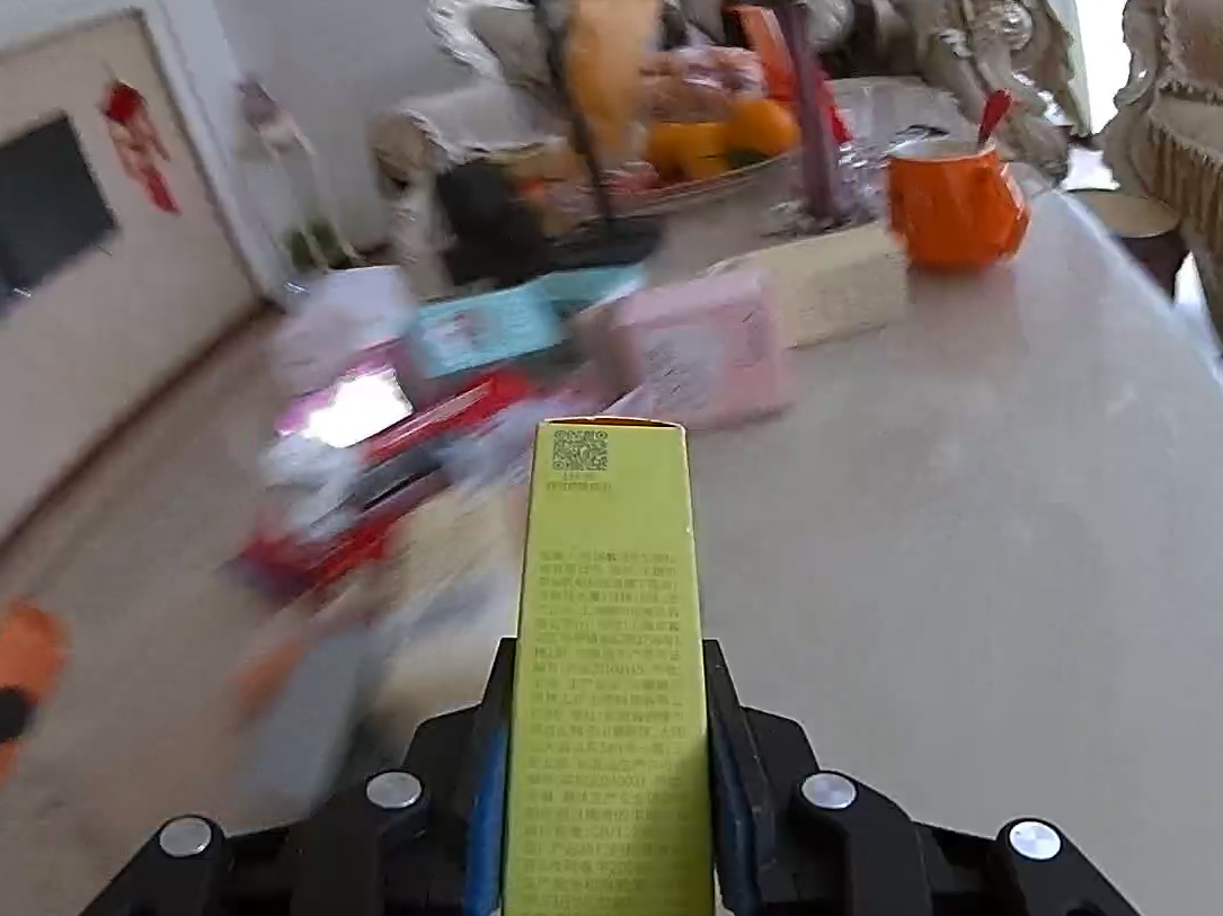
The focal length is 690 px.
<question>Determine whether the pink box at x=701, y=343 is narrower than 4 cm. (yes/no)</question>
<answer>No</answer>
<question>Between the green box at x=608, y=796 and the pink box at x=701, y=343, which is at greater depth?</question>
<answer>The pink box is the more distant one.</answer>
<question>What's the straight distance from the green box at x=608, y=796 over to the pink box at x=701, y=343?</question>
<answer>Best guess: 27 cm.</answer>
